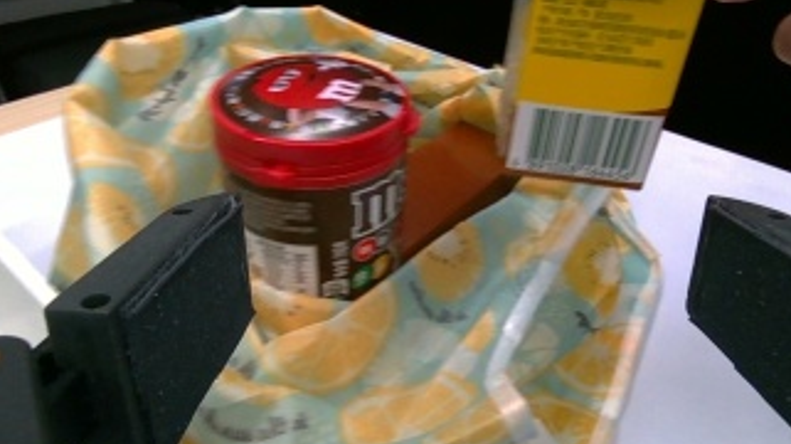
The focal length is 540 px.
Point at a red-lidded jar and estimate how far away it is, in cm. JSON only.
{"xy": [314, 117], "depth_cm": 16.0}
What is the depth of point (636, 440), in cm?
22.8
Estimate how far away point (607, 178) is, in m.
0.144
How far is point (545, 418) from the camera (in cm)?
22.6
